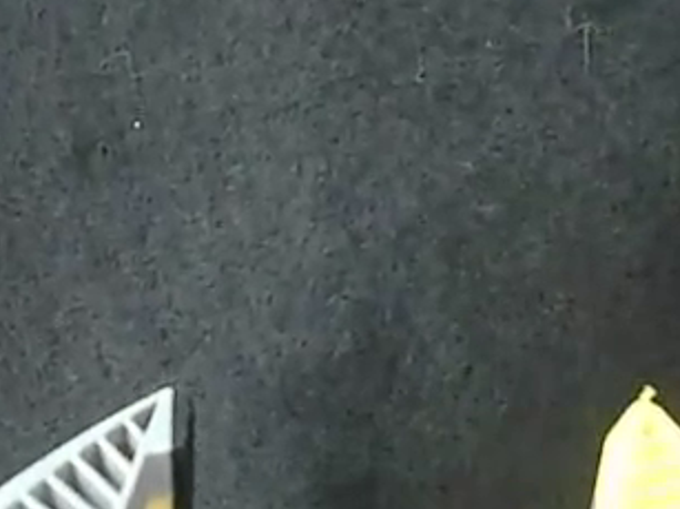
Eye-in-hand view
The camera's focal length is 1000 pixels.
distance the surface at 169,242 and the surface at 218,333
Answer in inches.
0.6
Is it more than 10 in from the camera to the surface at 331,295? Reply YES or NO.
NO.
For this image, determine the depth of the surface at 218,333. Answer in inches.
5.9
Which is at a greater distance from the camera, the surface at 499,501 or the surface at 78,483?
surface at 499,501
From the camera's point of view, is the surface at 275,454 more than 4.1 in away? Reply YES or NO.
YES.
